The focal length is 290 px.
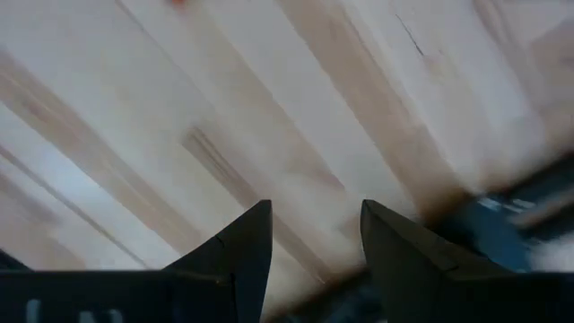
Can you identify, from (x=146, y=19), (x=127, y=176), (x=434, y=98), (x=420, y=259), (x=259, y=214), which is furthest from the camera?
(x=127, y=176)

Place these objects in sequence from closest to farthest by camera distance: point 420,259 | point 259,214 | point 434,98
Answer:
point 420,259
point 259,214
point 434,98

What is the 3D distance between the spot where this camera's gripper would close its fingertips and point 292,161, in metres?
0.148

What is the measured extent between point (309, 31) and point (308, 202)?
14.7 centimetres

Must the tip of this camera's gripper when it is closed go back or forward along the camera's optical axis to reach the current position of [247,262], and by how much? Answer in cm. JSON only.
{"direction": "back", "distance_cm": 3.9}

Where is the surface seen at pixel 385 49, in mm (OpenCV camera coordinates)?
(72, -86, 219)

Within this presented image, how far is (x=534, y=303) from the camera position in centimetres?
3.8

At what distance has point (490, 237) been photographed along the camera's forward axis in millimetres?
259

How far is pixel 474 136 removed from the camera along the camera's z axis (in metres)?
0.249

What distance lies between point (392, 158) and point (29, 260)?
1.253 feet

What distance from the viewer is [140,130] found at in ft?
0.793

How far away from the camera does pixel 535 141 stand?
25.1cm

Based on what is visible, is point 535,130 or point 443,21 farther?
point 535,130

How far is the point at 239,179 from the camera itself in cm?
26.3

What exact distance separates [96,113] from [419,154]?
10.84 inches

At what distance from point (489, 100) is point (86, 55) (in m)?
0.319

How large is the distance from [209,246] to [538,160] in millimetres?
310

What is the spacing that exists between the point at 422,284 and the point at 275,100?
0.190 meters

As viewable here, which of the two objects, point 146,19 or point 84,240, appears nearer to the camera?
point 146,19

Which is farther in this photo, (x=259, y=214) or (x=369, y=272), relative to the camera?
(x=369, y=272)

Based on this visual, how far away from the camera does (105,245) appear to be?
292 mm

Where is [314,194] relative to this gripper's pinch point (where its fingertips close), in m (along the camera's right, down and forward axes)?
(0.012, 0.011, 0.161)

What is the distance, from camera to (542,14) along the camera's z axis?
0.675 ft

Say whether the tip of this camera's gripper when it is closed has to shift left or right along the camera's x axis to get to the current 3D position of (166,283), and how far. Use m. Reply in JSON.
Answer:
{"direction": "left", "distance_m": 0.026}

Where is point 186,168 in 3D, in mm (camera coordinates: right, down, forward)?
(-92, 5, 257)

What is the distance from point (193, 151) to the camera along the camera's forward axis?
0.250 m

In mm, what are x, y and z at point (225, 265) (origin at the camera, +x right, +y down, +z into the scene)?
(-13, 21, 60)
